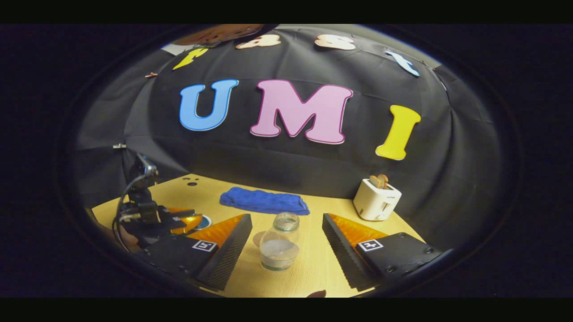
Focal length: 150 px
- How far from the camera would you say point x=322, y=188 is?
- Approx. 72.0 cm
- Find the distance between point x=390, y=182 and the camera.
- Approx. 66.6 cm
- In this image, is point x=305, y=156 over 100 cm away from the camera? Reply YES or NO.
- NO
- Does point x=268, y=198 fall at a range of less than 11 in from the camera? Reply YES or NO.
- NO
